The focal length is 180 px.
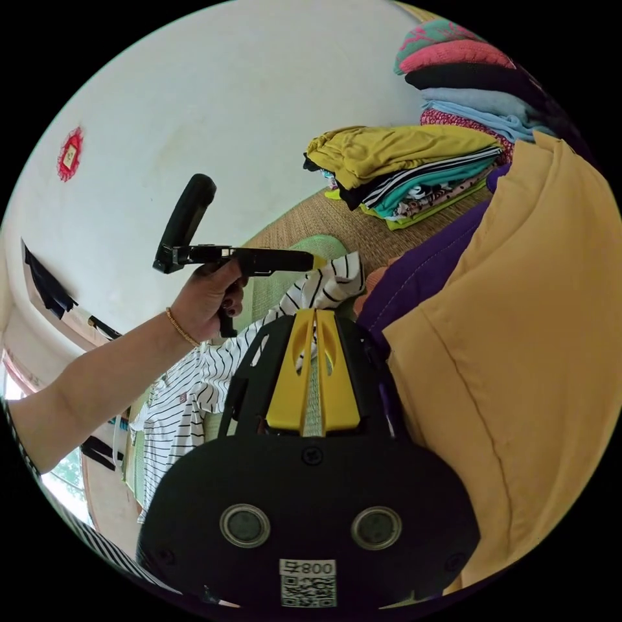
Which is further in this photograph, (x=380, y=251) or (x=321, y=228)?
(x=321, y=228)

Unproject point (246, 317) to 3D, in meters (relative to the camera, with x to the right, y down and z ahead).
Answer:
(-0.154, 0.002, 0.395)

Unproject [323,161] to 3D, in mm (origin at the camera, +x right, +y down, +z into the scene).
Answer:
(18, -306, 285)

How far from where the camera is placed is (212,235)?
2.194ft

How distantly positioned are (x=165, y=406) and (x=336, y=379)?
669 mm

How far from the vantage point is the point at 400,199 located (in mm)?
229

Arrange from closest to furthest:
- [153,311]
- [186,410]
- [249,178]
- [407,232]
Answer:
1. [407,232]
2. [186,410]
3. [249,178]
4. [153,311]

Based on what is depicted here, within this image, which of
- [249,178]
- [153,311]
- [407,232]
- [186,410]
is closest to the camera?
[407,232]

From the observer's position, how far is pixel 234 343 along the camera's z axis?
1.190 ft

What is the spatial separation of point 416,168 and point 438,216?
9.6cm

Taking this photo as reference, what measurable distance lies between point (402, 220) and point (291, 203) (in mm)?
516

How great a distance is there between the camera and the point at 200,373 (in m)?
0.386

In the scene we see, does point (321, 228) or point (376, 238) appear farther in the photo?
point (321, 228)

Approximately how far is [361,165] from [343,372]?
0.268 meters

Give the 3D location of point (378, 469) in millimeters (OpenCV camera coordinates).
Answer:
(19, 45, 40)

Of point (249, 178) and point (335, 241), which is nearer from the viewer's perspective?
point (335, 241)

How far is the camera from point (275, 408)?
0.207 ft

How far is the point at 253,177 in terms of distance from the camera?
52.9 cm

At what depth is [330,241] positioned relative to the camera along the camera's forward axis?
36.6 cm

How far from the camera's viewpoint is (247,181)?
534 millimetres

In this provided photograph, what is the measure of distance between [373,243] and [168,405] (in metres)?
0.705

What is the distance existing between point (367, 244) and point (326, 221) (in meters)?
0.178

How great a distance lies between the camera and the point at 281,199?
61.5 cm
